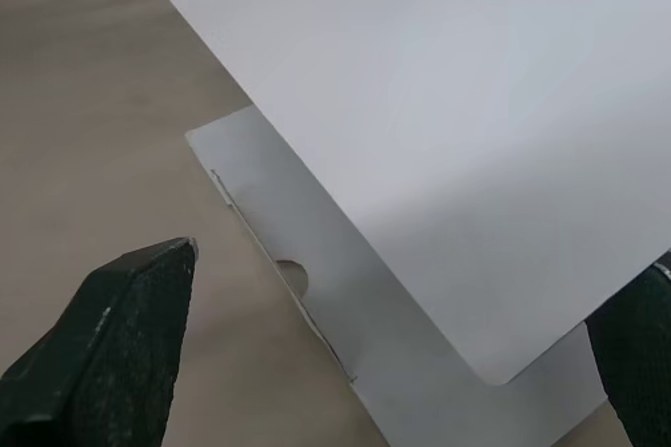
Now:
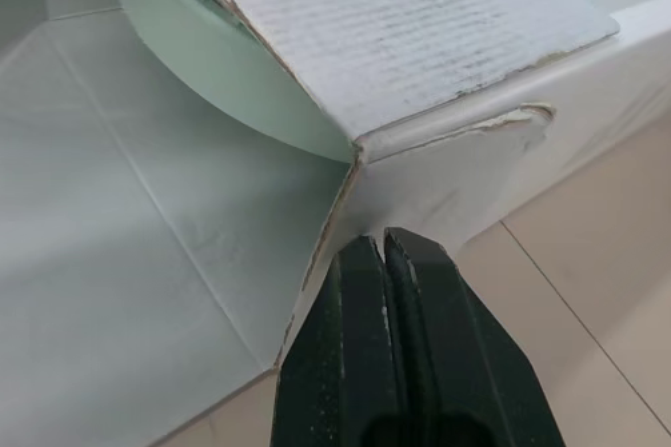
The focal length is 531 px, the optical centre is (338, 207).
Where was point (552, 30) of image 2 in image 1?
out of view
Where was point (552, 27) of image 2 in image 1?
out of view
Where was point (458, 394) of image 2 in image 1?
on the gripper
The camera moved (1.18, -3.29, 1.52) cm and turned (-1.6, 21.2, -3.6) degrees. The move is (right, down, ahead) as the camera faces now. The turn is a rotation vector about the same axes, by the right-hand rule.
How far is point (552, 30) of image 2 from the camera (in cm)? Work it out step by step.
In image 1: out of view, so can't triangulate
Estimated depth ≈ 10.3 cm
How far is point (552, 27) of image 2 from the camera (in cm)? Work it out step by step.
In image 1: out of view, so can't triangulate
Estimated depth ≈ 10.4 cm
